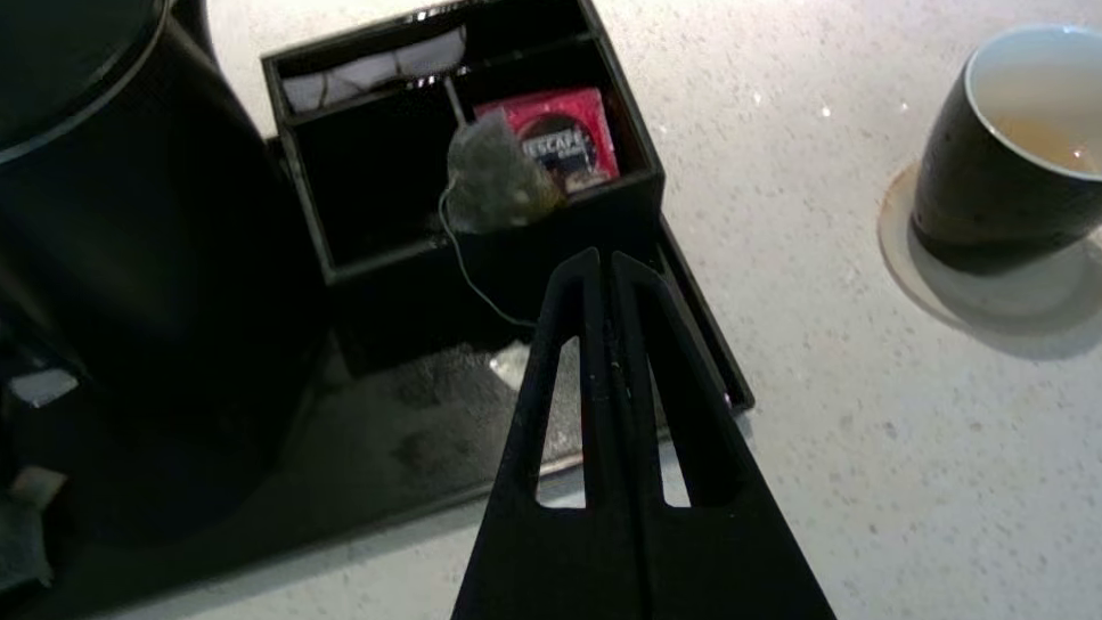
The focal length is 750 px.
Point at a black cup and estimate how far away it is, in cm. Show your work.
Position in the image: (1059, 135)
Edge pixels: (970, 58), (1096, 227)
Apparent size = sqrt((1096 - 970)**2 + (227 - 58)**2) = 211 px
Actual size ~ 9.3 cm
Depth = focal length * actual size / apparent size = 750 * 9.3 / 211 = 33.1 cm
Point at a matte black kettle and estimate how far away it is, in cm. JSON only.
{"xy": [35, 135], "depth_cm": 21.4}
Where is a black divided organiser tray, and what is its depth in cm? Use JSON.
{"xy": [396, 408], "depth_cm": 35.8}
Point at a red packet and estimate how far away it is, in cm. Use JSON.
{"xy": [557, 117], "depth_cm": 37.9}
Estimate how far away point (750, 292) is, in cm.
38.9
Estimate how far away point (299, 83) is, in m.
0.341
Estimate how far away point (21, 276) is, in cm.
24.8
